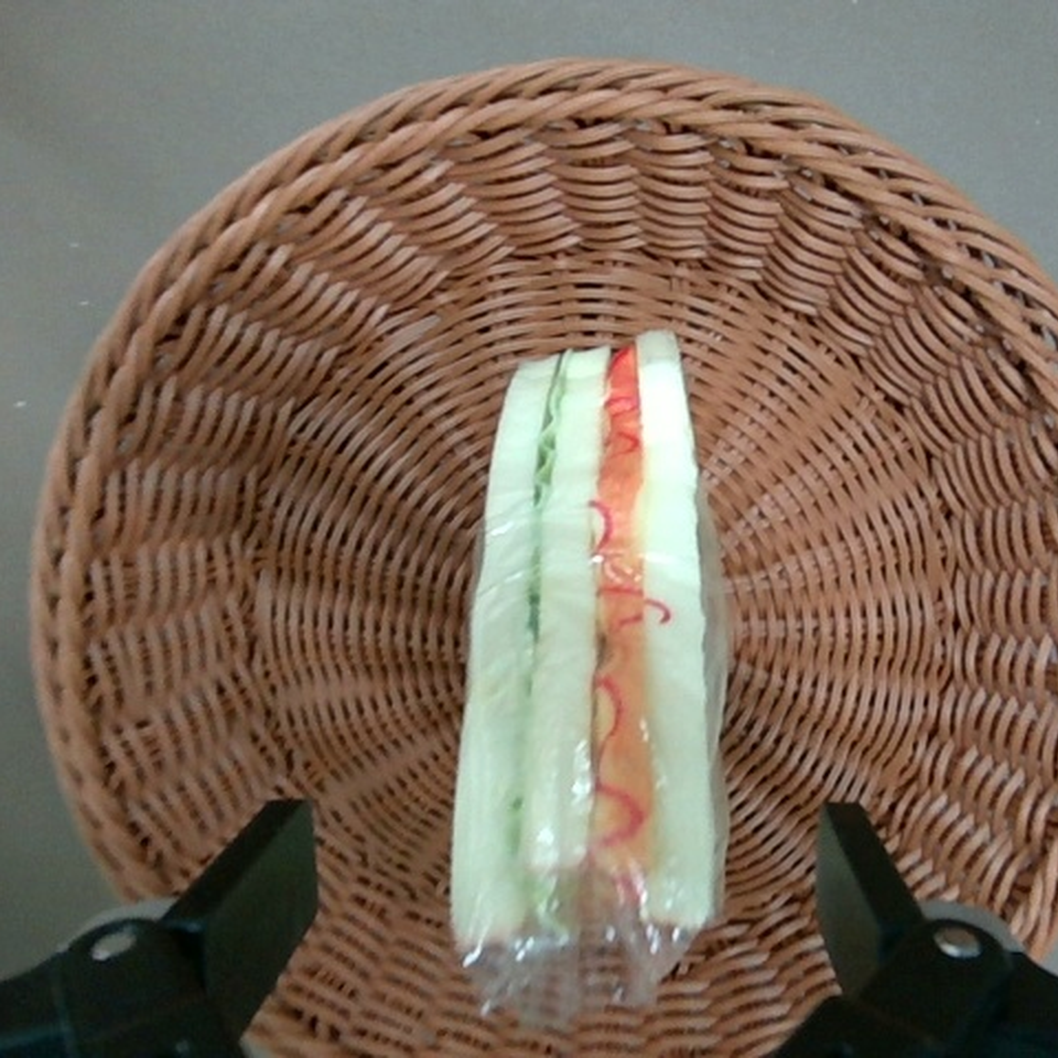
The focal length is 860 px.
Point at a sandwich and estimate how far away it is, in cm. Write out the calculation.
Position in the image: (587, 662)
Endpoints: (468, 677), (724, 677)
Apparent size = 724 - 468 = 256 px
Physical size ≈ 5.2 cm
Depth = focal length * physical size / apparent size = 860 * 5.2 / 256 = 17.5 cm
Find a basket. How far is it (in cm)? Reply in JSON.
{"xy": [234, 552], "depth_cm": 25.9}
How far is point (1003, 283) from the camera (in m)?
0.204
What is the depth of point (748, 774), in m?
0.268
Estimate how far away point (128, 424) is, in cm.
22.0
